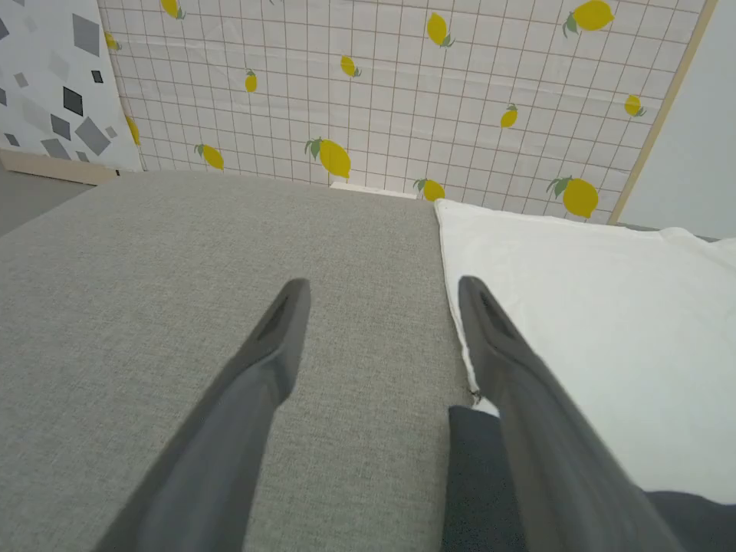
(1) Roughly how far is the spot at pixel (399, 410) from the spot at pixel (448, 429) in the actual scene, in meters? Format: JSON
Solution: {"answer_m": 0.026}
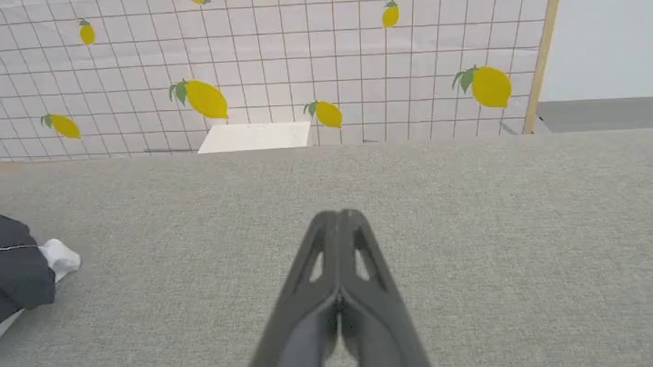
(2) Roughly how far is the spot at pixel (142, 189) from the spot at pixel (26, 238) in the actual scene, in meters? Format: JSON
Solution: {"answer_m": 0.131}
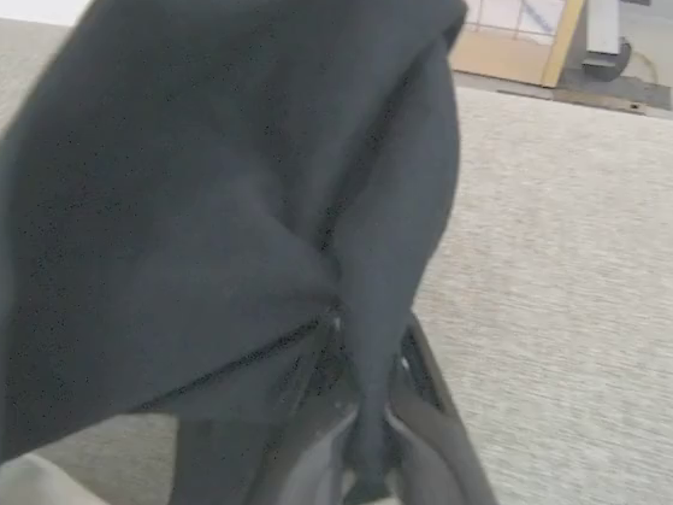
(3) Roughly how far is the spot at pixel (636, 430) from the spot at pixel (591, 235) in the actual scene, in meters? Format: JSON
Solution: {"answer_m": 0.075}
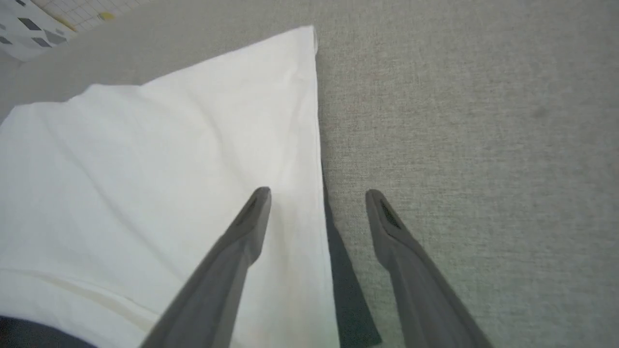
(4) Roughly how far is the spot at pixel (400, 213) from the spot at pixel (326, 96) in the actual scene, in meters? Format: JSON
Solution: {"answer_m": 0.082}
